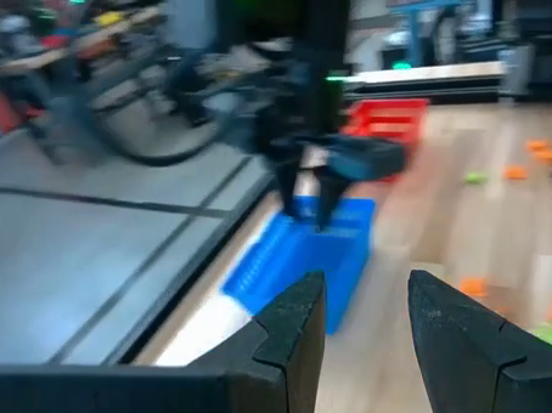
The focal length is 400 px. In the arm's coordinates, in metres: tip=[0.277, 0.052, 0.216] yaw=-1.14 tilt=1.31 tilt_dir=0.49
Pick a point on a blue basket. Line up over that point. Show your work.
Blue basket: at (293, 250)
Where the gripper would land: below the image
Offset right in the image: about -0.110 m
Offset up in the image: about 0.284 m
Image right, in the arm's axes = (cos(yaw), sin(yaw)) = (cos(-1.14), sin(-1.14)) = (0.418, -0.909)
Image up, in the arm's axes = (-sin(yaw), cos(yaw)) = (0.909, 0.418)
Move = offset right * image right + offset up * image up = -0.110 * (0.418, -0.909) + 0.284 * (0.909, 0.418) = (0.212, 0.219) m
Goal = tip + move = (0.277, 0.052) + (0.212, 0.219) = (0.489, 0.271) m
Distance to move = sqrt(0.212^2 + 0.219^2) = 0.305 m
Lined up already (within 0.02 m)? 0.305 >= 0.02, so no
